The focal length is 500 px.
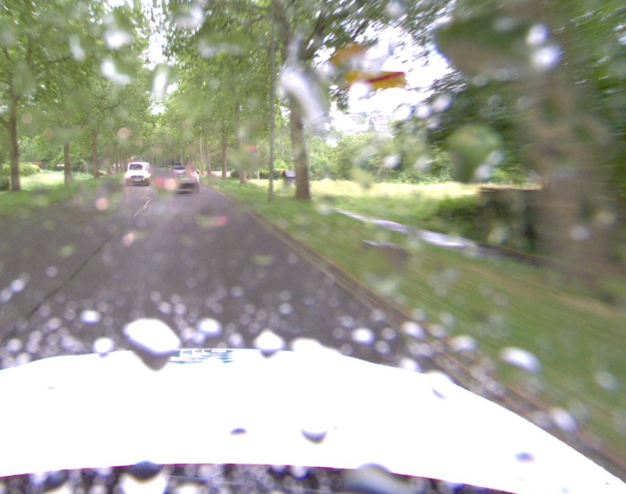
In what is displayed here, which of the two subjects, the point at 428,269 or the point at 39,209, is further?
the point at 39,209

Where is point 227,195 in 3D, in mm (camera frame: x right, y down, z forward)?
(-4360, -2496, 24986)

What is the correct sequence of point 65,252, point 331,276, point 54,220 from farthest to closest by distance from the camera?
point 54,220
point 65,252
point 331,276

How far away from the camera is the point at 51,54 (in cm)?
2076

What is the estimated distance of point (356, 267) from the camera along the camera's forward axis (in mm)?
7222

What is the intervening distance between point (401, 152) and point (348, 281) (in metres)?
16.5

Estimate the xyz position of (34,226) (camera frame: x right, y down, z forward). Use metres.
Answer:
(-7.04, -0.37, 11.56)

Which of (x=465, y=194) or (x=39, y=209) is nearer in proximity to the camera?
(x=39, y=209)

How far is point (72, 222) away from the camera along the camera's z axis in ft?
40.6

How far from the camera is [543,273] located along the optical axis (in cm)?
715

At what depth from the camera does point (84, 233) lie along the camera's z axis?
10.5m

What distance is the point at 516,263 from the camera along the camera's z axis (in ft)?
26.7

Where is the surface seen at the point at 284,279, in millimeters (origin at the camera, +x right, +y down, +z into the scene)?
(-435, 420, 7008)

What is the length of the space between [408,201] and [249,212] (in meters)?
16.4

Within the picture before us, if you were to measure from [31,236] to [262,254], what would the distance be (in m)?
5.21

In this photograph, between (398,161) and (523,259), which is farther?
(398,161)

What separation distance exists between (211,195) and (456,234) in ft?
38.7

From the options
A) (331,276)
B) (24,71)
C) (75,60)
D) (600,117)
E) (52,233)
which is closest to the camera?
(331,276)

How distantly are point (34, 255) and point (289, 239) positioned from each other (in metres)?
4.97

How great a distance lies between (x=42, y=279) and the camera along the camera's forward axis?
618cm

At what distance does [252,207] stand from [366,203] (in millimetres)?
16904

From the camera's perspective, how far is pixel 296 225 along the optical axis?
1161 cm

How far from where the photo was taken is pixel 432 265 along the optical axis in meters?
7.42
